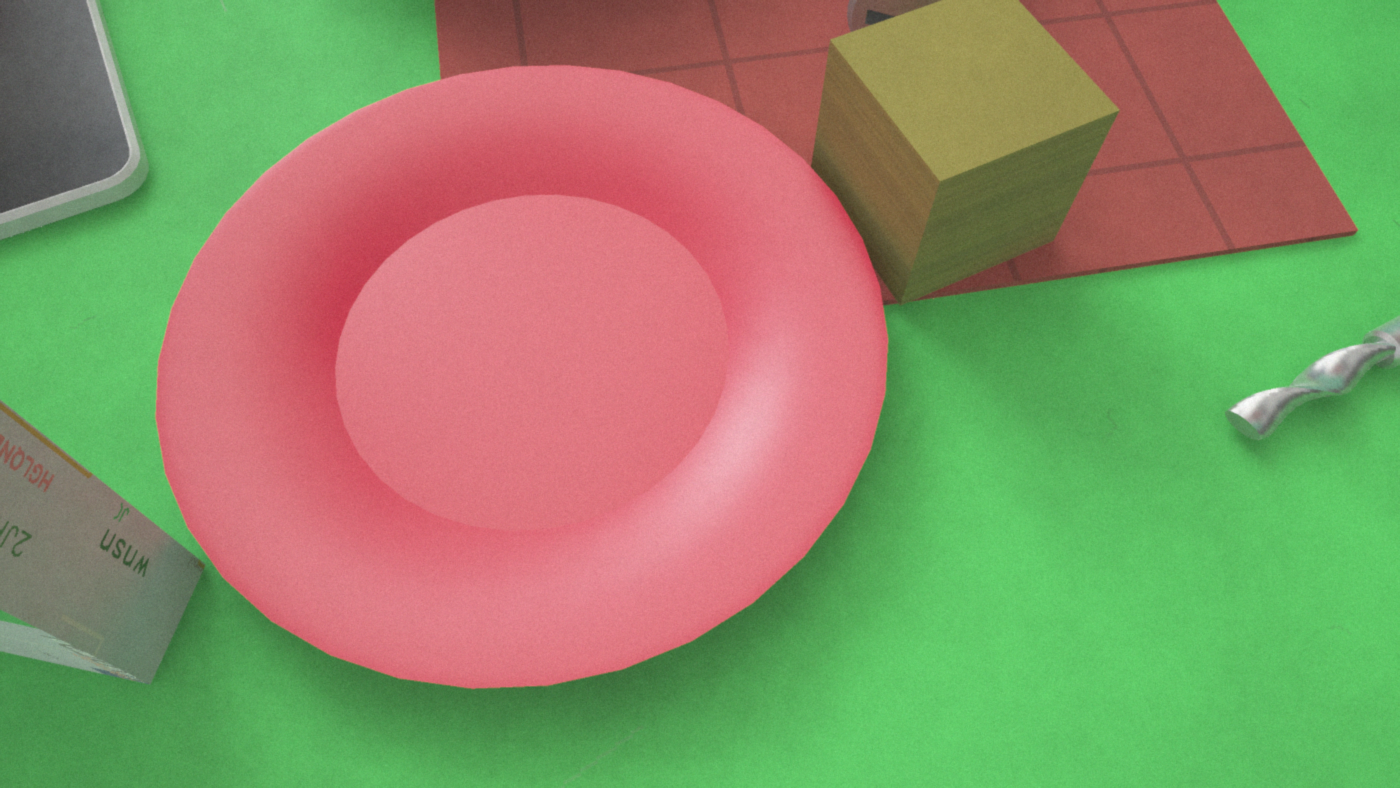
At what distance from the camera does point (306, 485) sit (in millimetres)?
223

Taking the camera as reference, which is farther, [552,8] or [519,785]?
[552,8]

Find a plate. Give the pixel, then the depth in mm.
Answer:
[521,376], 244 mm

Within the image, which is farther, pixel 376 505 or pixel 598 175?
pixel 598 175

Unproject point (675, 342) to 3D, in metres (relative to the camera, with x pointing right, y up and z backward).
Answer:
(-0.006, 0.013, -0.248)

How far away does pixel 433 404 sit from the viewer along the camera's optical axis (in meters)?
0.24

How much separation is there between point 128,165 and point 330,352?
8.6 centimetres

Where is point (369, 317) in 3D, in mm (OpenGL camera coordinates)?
(-82, 19, -251)

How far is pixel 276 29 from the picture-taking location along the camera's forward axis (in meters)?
0.31

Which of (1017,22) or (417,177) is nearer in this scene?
(1017,22)

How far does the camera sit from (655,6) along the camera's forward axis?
312mm

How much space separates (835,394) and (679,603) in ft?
0.20

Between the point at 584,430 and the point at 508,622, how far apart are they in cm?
5.0

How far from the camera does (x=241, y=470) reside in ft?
0.73

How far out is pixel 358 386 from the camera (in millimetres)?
242

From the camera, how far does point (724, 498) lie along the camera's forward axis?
22.2cm

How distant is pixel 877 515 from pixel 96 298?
0.672 ft

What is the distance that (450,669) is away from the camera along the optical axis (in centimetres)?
19.9
